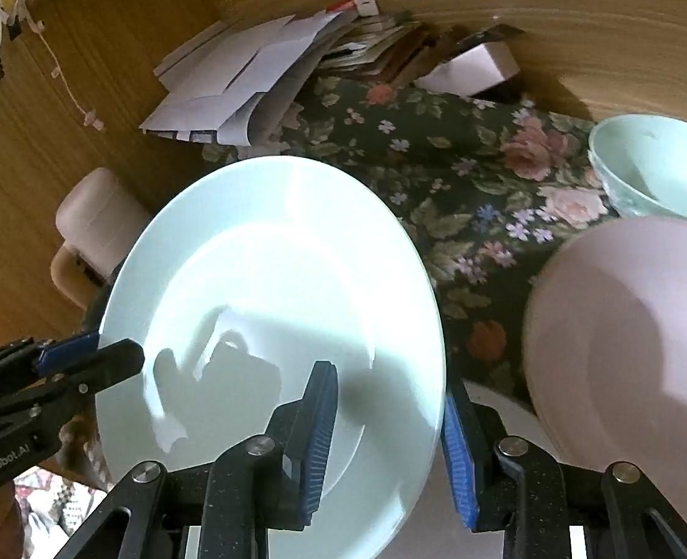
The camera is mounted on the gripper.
Has the spot at pixel (x=181, y=160) got more than 70 centimeters of space between it and the camera? True or false?
Answer: False
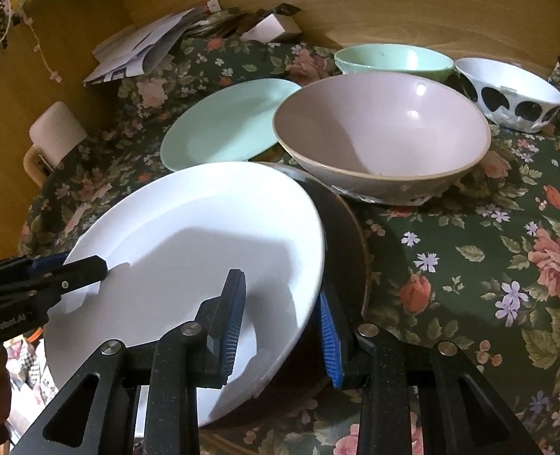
Has the spot at pixel (x=308, y=151) got more than 34 centimeters of space between it and the camera? True or false?
Answer: False
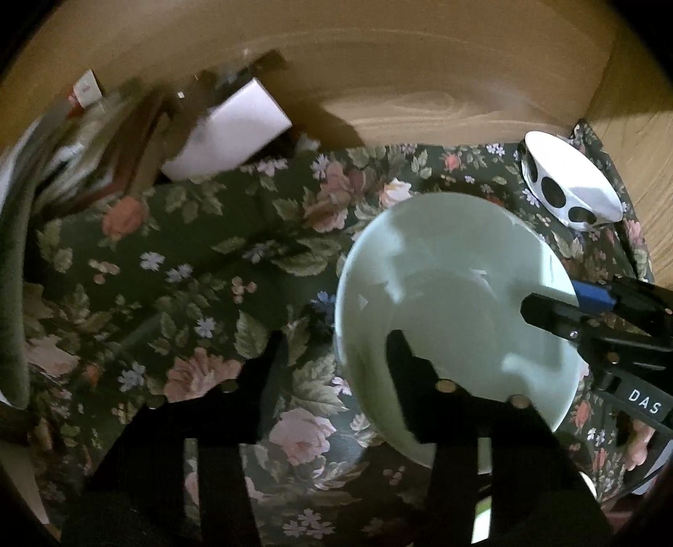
Has the spot at pixel (x=316, y=56) got more than 6.9 centimeters of space between it and the camera? True or false?
Answer: True
